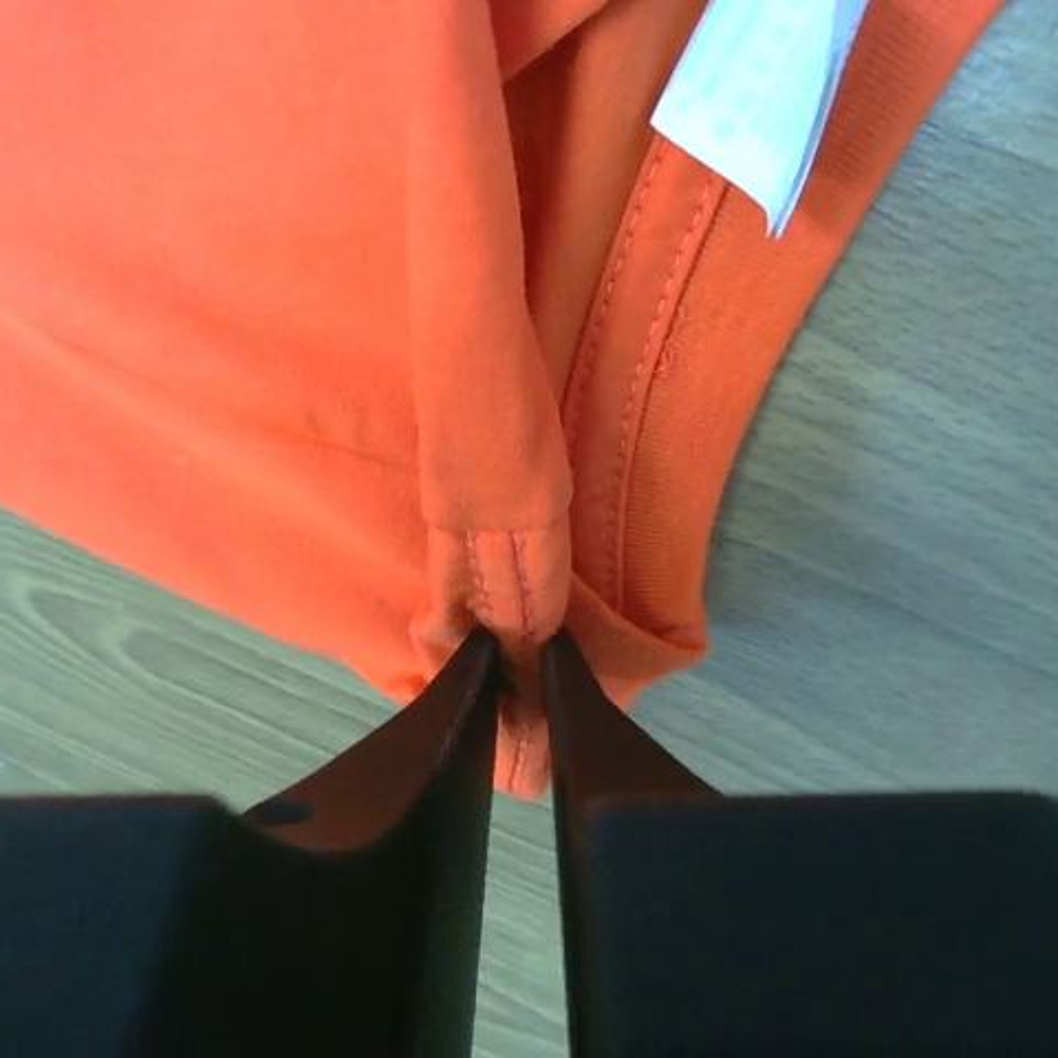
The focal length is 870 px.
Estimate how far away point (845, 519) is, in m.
0.142
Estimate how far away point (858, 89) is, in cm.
10.9
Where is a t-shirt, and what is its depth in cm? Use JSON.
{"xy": [338, 309], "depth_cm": 13.9}
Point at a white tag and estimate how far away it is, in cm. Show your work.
Pixel: (746, 104)
Edge pixels: (679, 65), (825, 120)
Size in the image = √((825 - 679)² + (120 - 65)²) = 156 px
True size ≈ 1.9 cm
Depth = focal length × true size / size in the image = 870 × 1.9 / 156 = 10.6 cm
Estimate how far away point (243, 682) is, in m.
0.194
